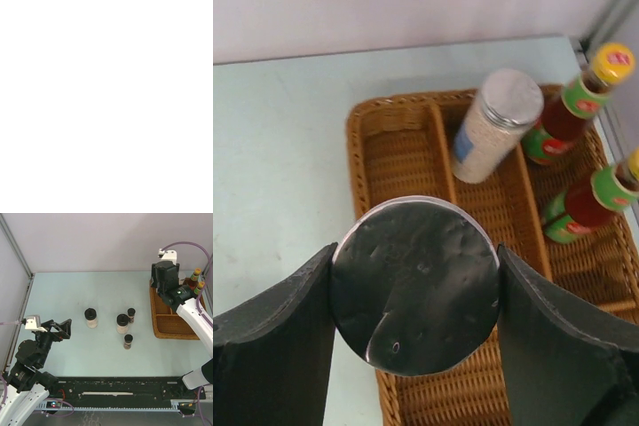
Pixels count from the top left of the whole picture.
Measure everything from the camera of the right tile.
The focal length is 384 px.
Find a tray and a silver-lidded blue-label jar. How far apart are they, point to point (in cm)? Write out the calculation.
Tray: at (398, 170), depth ≈ 46.9 cm
Silver-lidded blue-label jar: at (415, 284), depth ≈ 11.9 cm
Difference across the image ≈ 8.0 cm
Depth difference = 46.9 − 11.9 = 35.0 cm
Straight-line distance = √(difference across the image² + depth difference²) = √(8.0² + 35.0²) = 35.9 cm
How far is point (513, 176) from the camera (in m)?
0.45
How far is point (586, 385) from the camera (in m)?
0.07
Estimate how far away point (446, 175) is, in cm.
41.9
